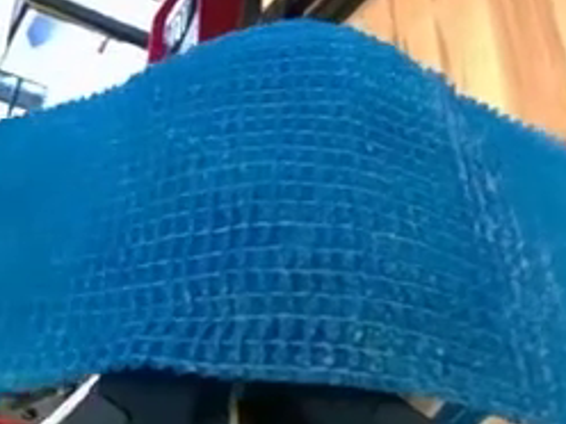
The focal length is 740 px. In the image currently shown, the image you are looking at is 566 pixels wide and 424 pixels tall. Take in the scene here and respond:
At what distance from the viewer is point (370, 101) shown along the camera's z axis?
0.339 ft

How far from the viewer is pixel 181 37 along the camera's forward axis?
2668mm

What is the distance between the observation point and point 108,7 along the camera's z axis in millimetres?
3332

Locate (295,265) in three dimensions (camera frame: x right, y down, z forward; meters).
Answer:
(0.001, 0.006, 0.088)

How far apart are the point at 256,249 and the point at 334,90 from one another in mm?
26

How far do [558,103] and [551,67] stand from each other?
2.7cm

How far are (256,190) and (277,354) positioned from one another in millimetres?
21

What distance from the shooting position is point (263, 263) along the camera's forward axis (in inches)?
3.46

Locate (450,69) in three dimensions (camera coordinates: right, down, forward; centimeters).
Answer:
(11.5, -10.1, 55.2)

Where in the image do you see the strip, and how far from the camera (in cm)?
[320,224], 9.0 cm

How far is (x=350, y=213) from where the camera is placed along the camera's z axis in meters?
0.092

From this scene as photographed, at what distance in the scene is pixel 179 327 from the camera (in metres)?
0.085

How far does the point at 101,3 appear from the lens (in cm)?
334.7

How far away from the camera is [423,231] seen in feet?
0.317
